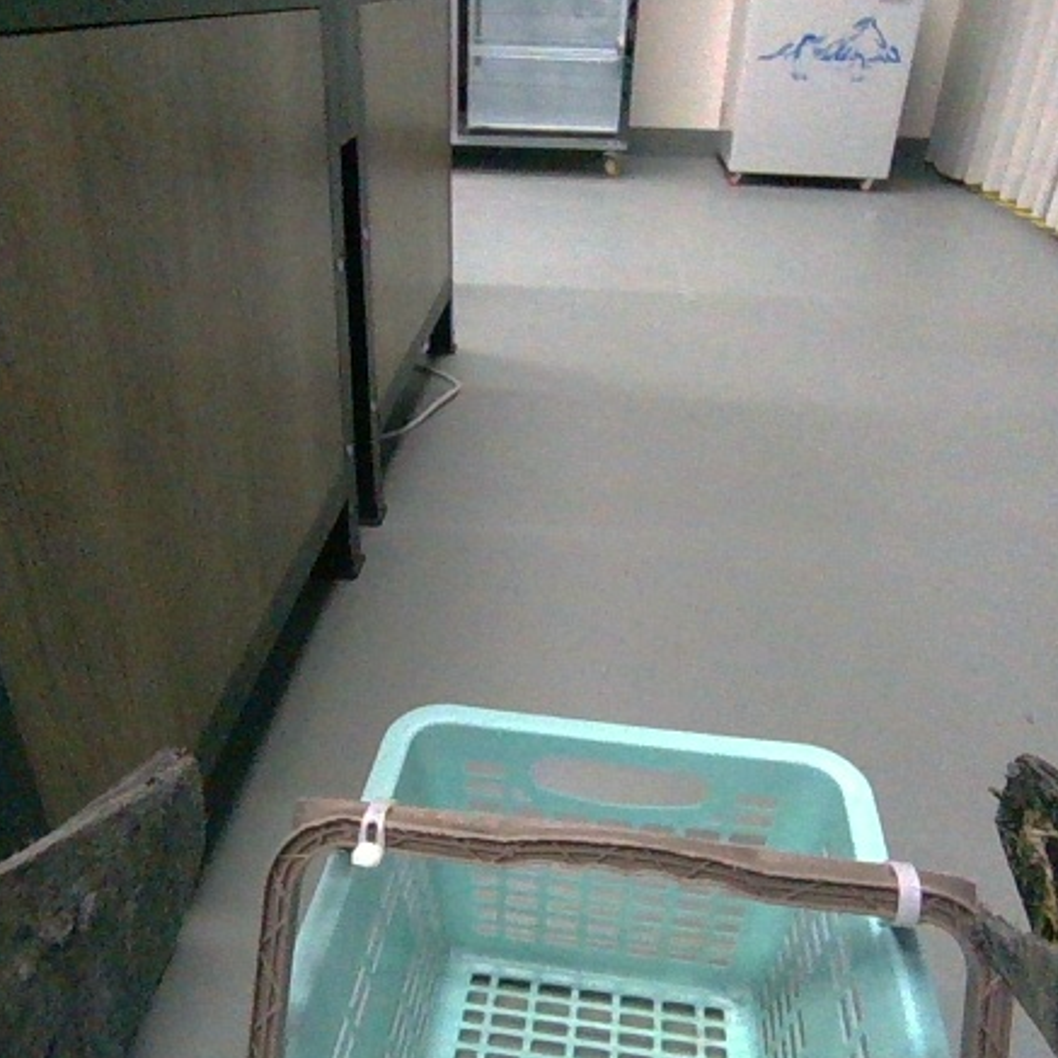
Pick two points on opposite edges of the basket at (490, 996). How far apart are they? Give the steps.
Actual size ~ 26.9 cm
Edges: (265, 927), (962, 927)
Apparent size = 962 - 265 = 697 px
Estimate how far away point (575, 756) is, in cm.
60.0
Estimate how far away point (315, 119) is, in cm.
88.4
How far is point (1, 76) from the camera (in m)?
0.411
